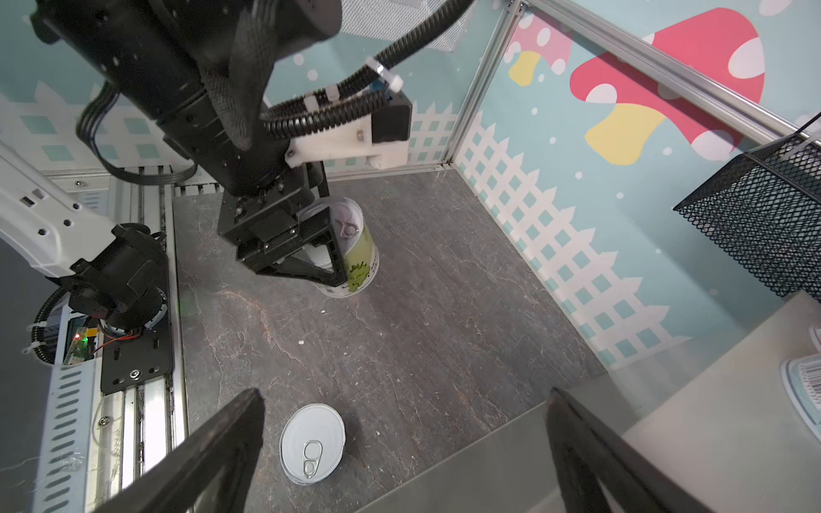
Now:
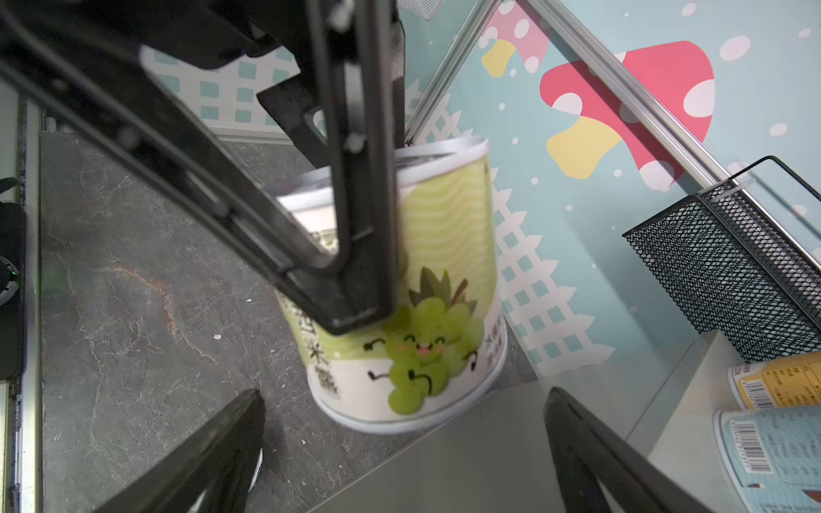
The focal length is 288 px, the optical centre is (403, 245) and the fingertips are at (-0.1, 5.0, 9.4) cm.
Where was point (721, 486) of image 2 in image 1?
[791, 426]
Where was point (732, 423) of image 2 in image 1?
[800, 365]
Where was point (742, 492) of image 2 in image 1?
[815, 430]
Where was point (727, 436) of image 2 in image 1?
[795, 378]
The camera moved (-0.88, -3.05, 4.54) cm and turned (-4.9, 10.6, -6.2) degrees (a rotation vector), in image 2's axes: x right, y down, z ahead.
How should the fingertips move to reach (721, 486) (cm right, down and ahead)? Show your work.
Match in image 1: (791, 426)
Lens distortion: small
Without the rotation = (791, 426) rotated by (4.9, -10.6, 6.2) degrees = (643, 394)
Disparity in y = 394 - 486 = -92 px
Pixels from centre = 394 - 245 = 149 px
Depth = (focal length × move down - pixels from centre × move ahead) / disparity = (288 × (-3.05) - 149 × 4.54) / (-92) = (-878.4 - 676.46) / (-92) = -1554.86 / (-92) = 16.9 cm
Right of the camera ≈ 18.7 cm
Down from the camera ≈ 13.3 cm
From the fingertips = (right, down, depth) - fingertips = (18.7, 13.3, 16.9) - (-0.1, 5.0, 9.4) = (18.8, 8.3, 7.5) cm
Between the fingers? no
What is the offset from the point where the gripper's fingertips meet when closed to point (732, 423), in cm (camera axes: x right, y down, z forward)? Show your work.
Match in image 1: (800, 365)
Lens distortion: small
Without the rotation = (800, 365) rotated by (4.9, -10.6, 6.2) degrees = (657, 348)
Disparity in x = 657 - 732 = -75 px
Pixels from centre = 657 - 403 = 254 px
Depth = (focal length × move right - pixels from centre × move ahead) / disparity = (288 × (-0.88) - 254 × 4.54) / (-75) = (-253.44 - 1153.16) / (-75) = -1406.6 / (-75) = 18.8 cm
Right of the camera ≈ 21.5 cm
Down from the camera ≈ 11.0 cm
From the fingertips = (right, down, depth) - fingertips = (21.5, 11.0, 18.8) - (-0.1, 5.0, 9.4) = (21.6, 6.0, 9.4) cm
Between the fingers? no
